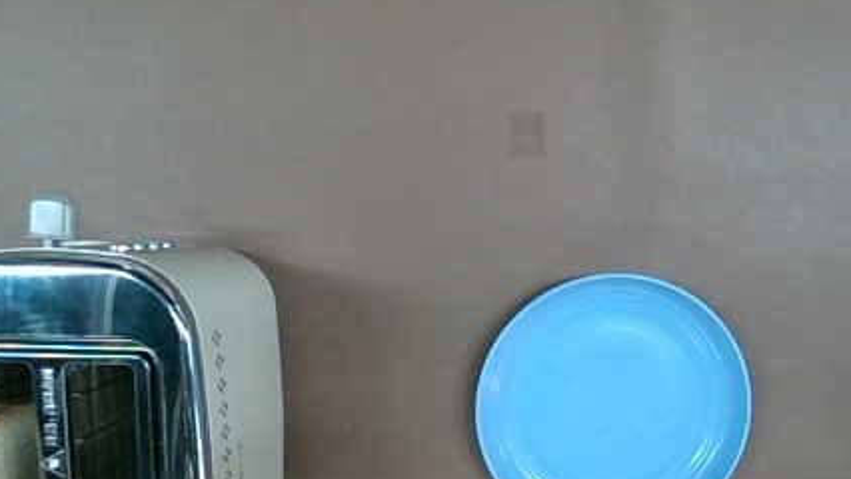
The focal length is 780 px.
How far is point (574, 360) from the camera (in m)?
0.56
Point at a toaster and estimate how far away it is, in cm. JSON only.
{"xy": [140, 352], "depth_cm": 38.5}
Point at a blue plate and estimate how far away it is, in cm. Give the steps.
Position in the image: (616, 388)
Endpoints: (476, 408), (750, 408)
Size in pixels = 750 - 476 = 274 px
Real size: about 19.9 cm
Depth = focal length * real size / size in pixels = 780 * 19.9 / 274 = 56.6 cm
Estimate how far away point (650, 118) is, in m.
0.55
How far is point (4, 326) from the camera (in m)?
0.38
